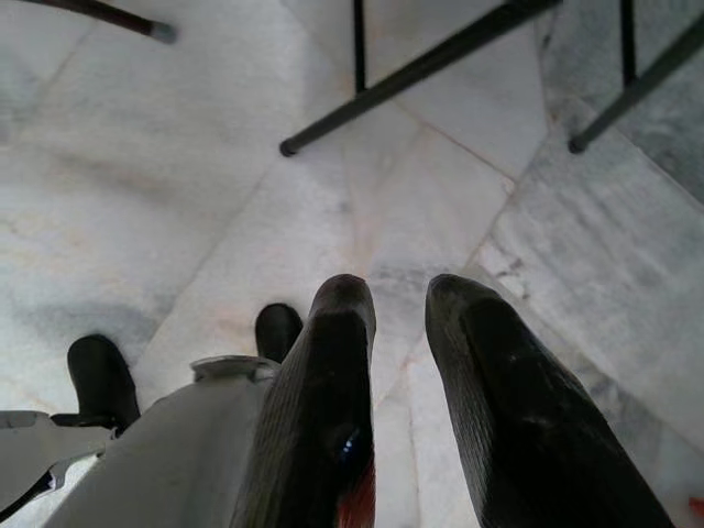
What's the distance to the pale tiled floor seen at (166, 187) from the camera position (millimeters)? A rough figure will do. Answer in JSON. -> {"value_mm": 645}
what is distance of the surface at (538, 73) to the camera
In millimeters, please. A rough figure will do. Answer in JSON. -> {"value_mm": 679}
At what distance from the camera does the surface at (177, 223) appear (millimeters)? A rough figure will do. Answer in JSON. -> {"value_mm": 645}
How far away does the surface at (246, 195) sit from the point where this was shot (millimeters)? A rough figure will do. Answer in JSON. -> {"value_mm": 651}
Estimate how far from the lens the surface at (426, 421) is. In millimeters, please. A rough figure will do. Answer in JSON. -> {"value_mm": 668}
In this image, is the surface at (271, 190) over 370 mm away from the camera? Answer in JSON. -> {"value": true}
Camera-to-surface at (481, 496) range (millimeters)? A rough figure will do. Answer in JSON. -> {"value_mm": 67}
